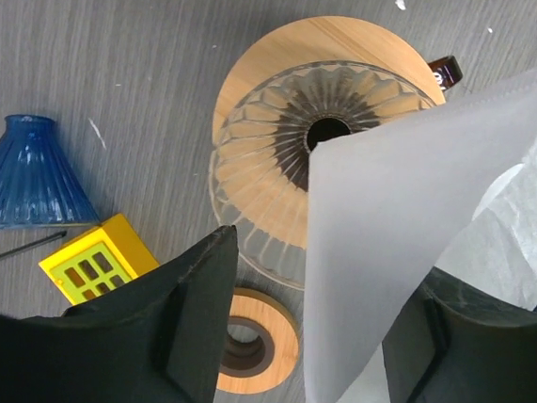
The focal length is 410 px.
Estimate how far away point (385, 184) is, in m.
0.12
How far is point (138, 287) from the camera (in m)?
0.09
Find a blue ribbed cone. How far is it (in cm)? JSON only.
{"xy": [23, 193], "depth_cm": 27.3}
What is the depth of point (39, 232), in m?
0.34
